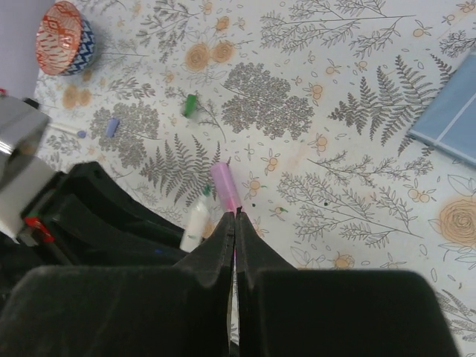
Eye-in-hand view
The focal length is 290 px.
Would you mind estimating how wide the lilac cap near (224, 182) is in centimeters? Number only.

2.3

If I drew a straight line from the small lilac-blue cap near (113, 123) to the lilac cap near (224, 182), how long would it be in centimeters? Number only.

23.2

